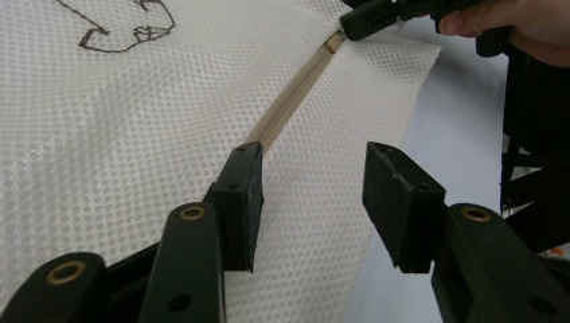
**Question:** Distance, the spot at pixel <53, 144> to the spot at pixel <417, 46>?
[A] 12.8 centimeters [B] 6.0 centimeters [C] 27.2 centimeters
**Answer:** C

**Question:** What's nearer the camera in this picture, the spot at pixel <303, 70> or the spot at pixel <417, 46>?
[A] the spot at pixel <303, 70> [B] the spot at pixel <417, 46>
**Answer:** A

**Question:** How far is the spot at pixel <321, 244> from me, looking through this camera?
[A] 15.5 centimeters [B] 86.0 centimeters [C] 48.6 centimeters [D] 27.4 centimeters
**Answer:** A

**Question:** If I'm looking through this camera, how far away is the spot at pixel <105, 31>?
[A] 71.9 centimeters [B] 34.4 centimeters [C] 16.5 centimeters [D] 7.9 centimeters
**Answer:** C

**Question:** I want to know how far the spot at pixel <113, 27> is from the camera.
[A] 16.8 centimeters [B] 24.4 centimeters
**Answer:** A

